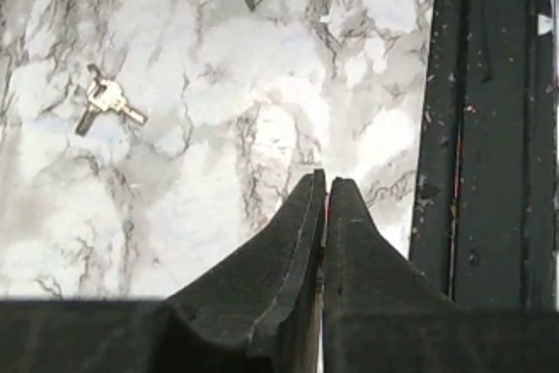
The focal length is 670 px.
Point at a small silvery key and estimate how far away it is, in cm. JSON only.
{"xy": [104, 94], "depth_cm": 43.8}
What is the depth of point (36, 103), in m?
0.436
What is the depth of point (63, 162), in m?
0.422
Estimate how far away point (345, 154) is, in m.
0.425
